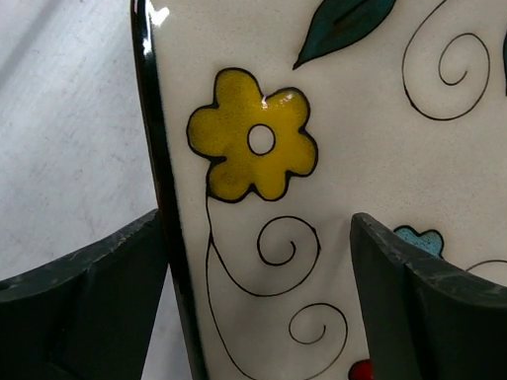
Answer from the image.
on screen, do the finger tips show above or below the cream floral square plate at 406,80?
below
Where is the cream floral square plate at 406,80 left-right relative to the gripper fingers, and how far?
0.053 m to the right
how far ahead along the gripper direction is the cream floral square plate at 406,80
about 0.034 m
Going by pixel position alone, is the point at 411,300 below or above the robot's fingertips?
below
